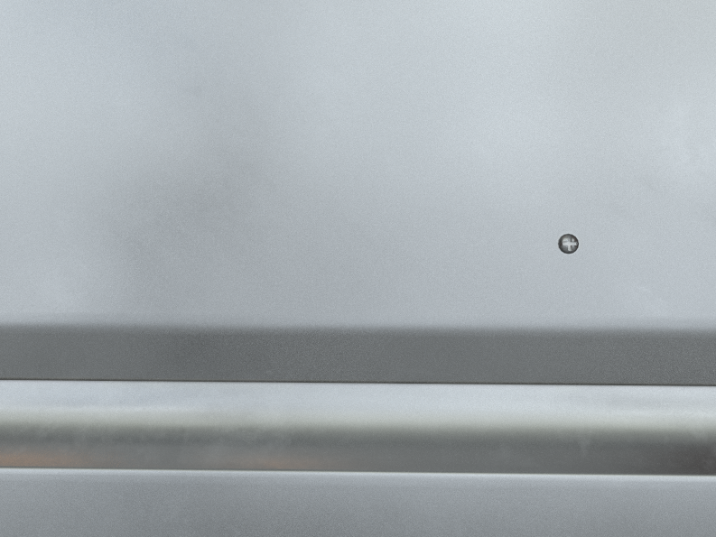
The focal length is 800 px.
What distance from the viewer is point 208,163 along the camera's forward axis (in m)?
0.34

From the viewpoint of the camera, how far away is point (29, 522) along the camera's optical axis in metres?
0.33

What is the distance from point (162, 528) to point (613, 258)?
214mm

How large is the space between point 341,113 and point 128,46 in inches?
3.8

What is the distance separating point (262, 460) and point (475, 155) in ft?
0.51

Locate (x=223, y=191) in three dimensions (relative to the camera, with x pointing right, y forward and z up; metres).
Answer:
(-0.06, 0.34, 0.03)

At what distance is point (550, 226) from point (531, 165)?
3 cm

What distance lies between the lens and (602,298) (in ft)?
1.11

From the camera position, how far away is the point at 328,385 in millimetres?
347

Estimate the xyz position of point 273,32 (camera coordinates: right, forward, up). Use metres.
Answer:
(-0.04, 0.34, 0.10)

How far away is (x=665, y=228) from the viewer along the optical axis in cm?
34

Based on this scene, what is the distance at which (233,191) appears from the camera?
0.34 metres

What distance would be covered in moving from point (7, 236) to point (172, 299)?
0.08 m

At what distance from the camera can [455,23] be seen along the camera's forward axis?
1.11ft

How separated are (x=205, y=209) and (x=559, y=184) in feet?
0.49

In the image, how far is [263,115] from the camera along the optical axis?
34cm

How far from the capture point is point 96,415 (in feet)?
1.13

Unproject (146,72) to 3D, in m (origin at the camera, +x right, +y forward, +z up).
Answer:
(-0.09, 0.34, 0.08)
